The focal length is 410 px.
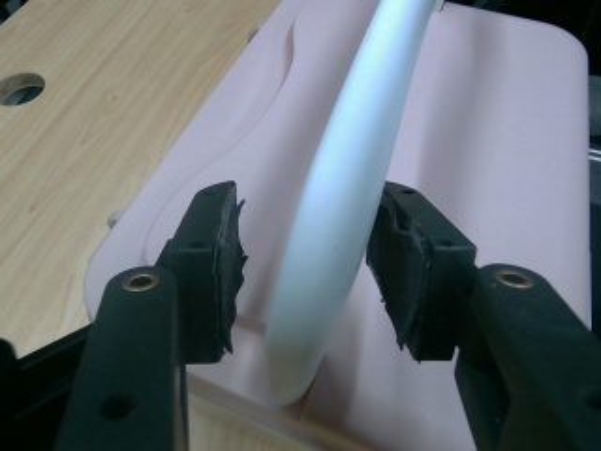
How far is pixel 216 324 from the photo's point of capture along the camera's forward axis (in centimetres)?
8.3

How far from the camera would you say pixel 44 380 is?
65mm

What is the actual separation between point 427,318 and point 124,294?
0.060 meters

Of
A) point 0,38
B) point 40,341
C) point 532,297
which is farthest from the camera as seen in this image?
point 0,38

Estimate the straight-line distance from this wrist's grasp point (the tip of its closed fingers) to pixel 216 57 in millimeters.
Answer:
368

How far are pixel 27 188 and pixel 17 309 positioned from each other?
10.7cm

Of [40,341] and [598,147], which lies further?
[598,147]

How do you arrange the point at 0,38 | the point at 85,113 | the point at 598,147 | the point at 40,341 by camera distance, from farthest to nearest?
the point at 598,147, the point at 0,38, the point at 85,113, the point at 40,341

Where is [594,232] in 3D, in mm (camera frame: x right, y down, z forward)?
(291, 7, 419)

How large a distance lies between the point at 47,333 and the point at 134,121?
200mm

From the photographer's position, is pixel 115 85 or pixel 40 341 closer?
pixel 40 341

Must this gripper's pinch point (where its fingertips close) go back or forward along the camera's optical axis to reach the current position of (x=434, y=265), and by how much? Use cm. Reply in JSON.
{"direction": "back", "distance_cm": 2.7}

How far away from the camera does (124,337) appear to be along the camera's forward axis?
2.38 inches

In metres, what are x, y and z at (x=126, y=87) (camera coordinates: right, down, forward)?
(-0.171, -0.136, 0.391)

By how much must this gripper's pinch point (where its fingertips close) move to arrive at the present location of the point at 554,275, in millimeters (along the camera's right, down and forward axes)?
(107, 25, 68)

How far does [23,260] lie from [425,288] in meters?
0.303

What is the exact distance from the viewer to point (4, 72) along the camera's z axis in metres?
0.394

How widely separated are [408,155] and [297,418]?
0.138 metres

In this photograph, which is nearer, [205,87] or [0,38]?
[205,87]

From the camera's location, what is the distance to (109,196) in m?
0.318

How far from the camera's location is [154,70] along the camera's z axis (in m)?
0.406

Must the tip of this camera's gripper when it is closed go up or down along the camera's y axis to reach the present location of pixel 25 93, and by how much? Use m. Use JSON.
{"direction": "up", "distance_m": 0.126}

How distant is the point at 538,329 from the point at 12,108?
45.2cm

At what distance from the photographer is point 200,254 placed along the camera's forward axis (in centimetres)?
7.9

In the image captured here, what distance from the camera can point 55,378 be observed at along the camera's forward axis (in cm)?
6.6

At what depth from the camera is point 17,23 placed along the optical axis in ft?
1.439

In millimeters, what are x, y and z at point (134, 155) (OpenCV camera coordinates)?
(-144, -61, 344)
